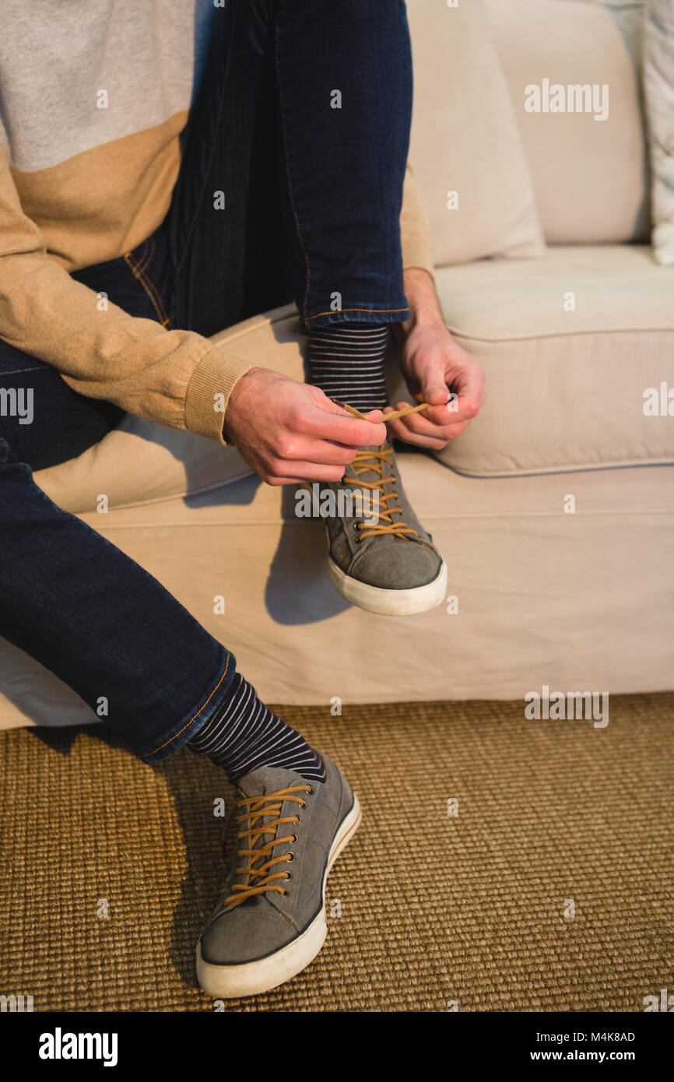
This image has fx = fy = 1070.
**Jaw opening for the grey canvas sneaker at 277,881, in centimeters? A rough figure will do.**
roughly 10 cm

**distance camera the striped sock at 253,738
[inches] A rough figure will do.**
roughly 42 in

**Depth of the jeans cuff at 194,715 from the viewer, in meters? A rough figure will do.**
roughly 1.00 m

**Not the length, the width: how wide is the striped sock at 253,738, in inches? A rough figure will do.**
roughly 3 in

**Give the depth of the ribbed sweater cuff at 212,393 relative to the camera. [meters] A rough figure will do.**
roughly 1.01 m

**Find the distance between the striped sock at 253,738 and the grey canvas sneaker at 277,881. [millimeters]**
roughly 138 mm

